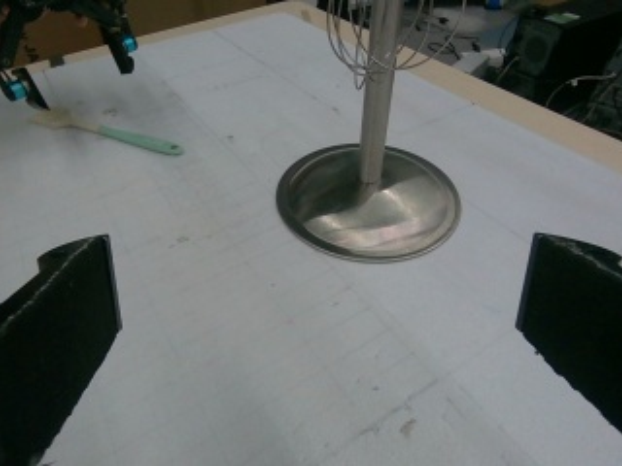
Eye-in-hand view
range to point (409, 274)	11.6 in
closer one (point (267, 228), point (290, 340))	point (290, 340)
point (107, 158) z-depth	15.5 in
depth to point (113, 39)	15.8 in
